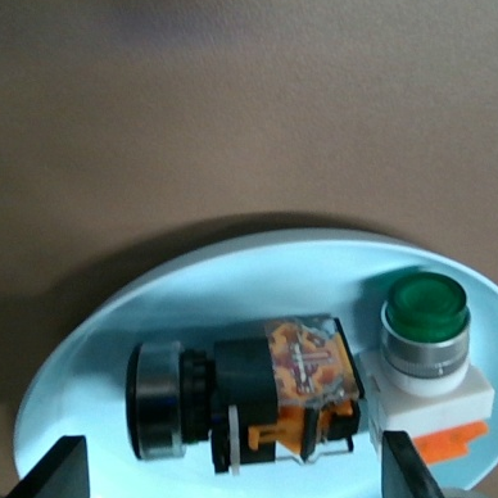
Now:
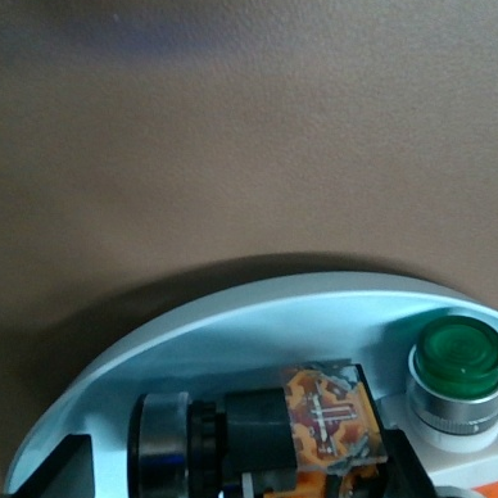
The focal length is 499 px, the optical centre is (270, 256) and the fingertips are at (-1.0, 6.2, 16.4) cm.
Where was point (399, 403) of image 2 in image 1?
[375, 356]
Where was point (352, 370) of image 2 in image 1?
[331, 323]
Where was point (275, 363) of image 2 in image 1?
[260, 317]
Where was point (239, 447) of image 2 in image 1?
[226, 385]
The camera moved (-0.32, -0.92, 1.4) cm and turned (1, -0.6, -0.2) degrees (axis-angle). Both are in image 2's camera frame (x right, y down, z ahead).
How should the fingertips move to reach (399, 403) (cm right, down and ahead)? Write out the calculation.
In image 1: (375, 356)
Lens distortion: small
Corrected for the turn = (375, 356) rotated by (-1, 0.6, 0.2) degrees = (380, 366)
Disparity in y = 366 - 403 = -37 px
Pixels from centre = 366 - 256 = 110 px
Depth = (focal length × move down - pixels from centre × move ahead) / disparity = (499 × (-0.92) - 110 × 1.4) / (-37) = (-459.08 - 154) / (-37) = -613.08 / (-37) = 16.6 cm
Right of the camera = (x - centre x) × depth / focal length = (399 - 270) × 16.6 / 499 = 4.3 cm
Down from the camera = (y - centre y) × depth / focal length = (403 - 256) × 16.6 / 499 = 4.9 cm
From the fingertips = (right, down, depth) - fingertips = (4.3, 4.9, 16.6) - (-1.0, 6.2, 16.4) = (5.3, -1.3, 0.2) cm
Between the fingers? no
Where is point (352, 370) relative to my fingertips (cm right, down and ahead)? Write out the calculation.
In image 1: (331, 323)
Lens distortion: small
Corrected for the turn = (331, 323) rotated by (-1, 0.6, 0.2) degrees = (336, 332)
Disparity in y = 332 - 370 = -38 px
Pixels from centre = 332 - 256 = 76 px
Depth = (focal length × move down - pixels from centre × move ahead) / disparity = (499 × (-0.92) - 76 × 1.4) / (-38) = (-459.08 - 106.4) / (-38) = -565.48 / (-38) = 14.9 cm
Right of the camera = (x - centre x) × depth / focal length = (352 - 270) × 14.9 / 499 = 2.4 cm
Down from the camera = (y - centre y) × depth / focal length = (370 - 256) × 14.9 / 499 = 3.4 cm
From the fingertips = (right, down, depth) - fingertips = (2.4, 3.4, 14.9) - (-1.0, 6.2, 16.4) = (3.4, -2.8, -1.5) cm
Between the fingers? no
